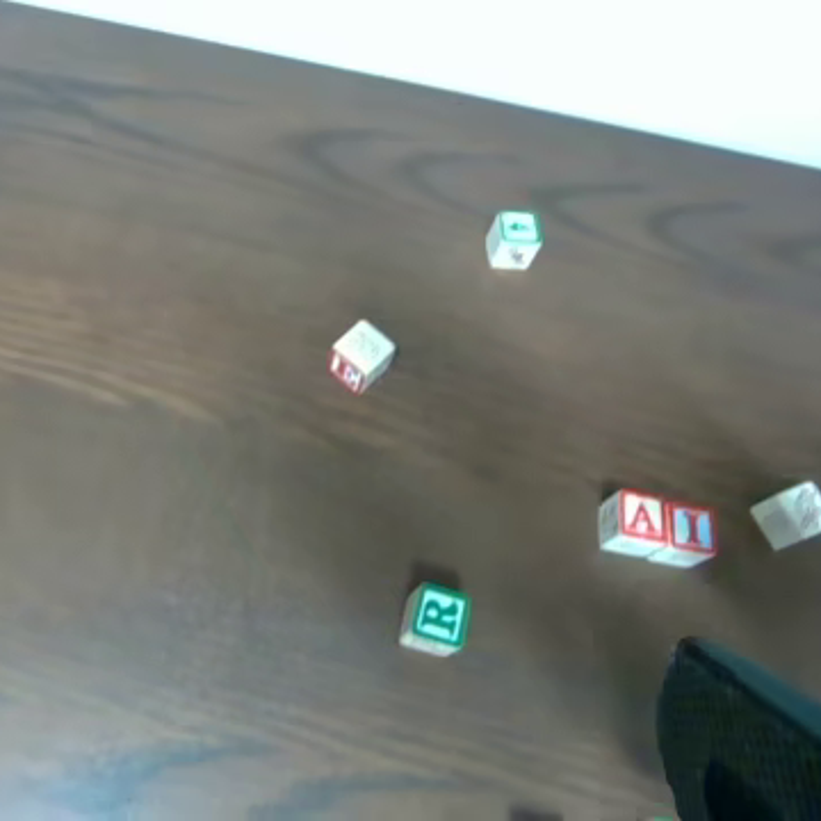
the green-lettered block near (436, 607), width
No need to be exact.
About 0.04 m.
What's the depth of the green-lettered block near (436, 607) in this frame? No need to be exact.
About 0.41 m.
